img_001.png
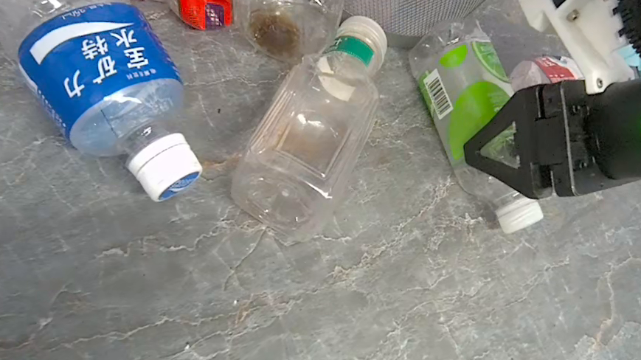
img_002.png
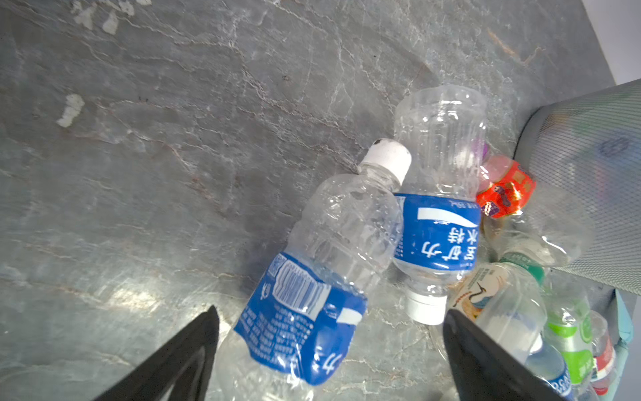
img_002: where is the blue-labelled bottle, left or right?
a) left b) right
b) right
